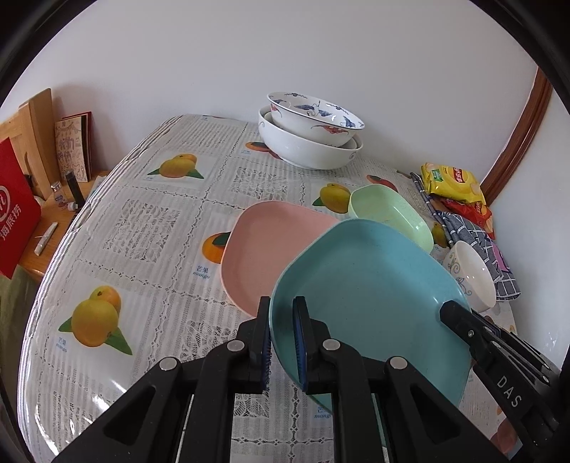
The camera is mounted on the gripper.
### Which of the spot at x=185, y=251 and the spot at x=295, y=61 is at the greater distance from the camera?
The spot at x=295, y=61

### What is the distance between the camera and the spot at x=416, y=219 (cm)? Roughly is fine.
Roughly 32 cm

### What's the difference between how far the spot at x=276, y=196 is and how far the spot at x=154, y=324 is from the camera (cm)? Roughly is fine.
Roughly 13 cm

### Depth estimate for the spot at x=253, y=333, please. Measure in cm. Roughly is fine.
Roughly 9 cm

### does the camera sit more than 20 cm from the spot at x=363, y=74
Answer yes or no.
Yes

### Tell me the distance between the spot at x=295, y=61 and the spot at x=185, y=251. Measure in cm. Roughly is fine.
Roughly 43 cm

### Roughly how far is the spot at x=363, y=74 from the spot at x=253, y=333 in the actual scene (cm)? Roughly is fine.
Roughly 52 cm

